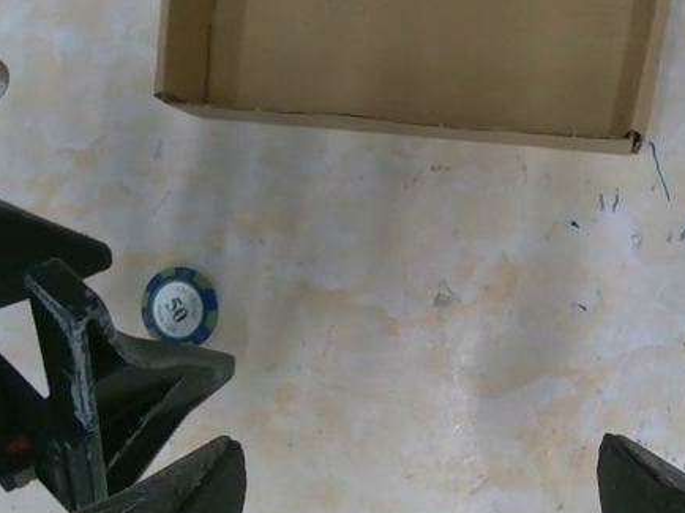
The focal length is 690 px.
The arm's lateral step to align the jaws with the plain brown corrugated-cardboard box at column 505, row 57 is thirty-two millimetres to the right.
Relative to the jaws, the side-to-side position of the round poker chip is one hundred eighteen millimetres to the left.
Along the tool axis, the plain brown corrugated-cardboard box sits beyond the tool tip by one hundred ninety-five millimetres.
Looking down the gripper's axis, the fingertips are behind the round poker chip by one hundred forty-four millimetres.
